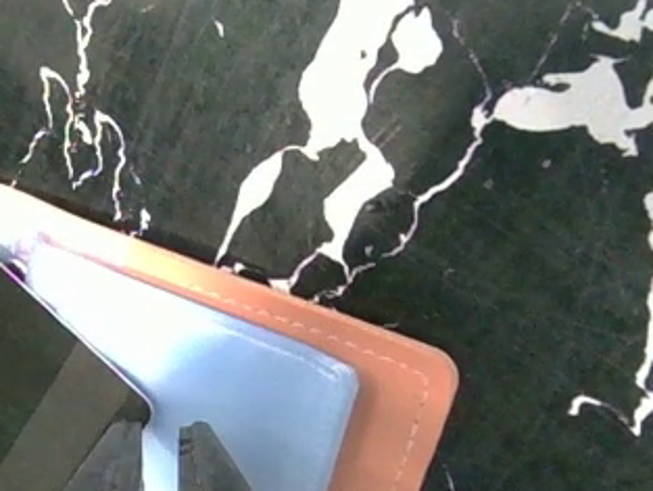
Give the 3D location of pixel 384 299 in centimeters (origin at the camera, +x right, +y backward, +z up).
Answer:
(0.9, -14.6, -0.9)

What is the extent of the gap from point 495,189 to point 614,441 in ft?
0.135

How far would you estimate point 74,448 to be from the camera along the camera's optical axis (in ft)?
0.536

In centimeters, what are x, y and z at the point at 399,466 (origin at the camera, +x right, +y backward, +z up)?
(1.1, -14.8, -3.6)

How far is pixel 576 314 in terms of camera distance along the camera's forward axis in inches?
5.42

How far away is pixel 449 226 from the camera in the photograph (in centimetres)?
14.1

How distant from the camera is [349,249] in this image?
14.6cm

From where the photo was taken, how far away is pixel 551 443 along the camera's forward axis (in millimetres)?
143

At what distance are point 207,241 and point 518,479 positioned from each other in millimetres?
63

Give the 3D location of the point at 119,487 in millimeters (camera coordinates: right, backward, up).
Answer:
(-26, -110, -30)

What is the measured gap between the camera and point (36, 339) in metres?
0.160

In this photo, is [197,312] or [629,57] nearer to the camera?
[629,57]

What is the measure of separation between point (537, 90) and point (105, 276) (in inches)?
2.96

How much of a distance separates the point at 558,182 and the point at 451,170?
0.048ft

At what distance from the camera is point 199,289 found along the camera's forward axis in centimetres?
15.4

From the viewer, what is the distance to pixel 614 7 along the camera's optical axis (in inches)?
5.03

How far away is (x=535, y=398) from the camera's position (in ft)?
0.466

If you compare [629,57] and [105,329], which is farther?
[105,329]

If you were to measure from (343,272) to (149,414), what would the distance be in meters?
0.044

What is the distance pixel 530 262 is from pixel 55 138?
0.274ft
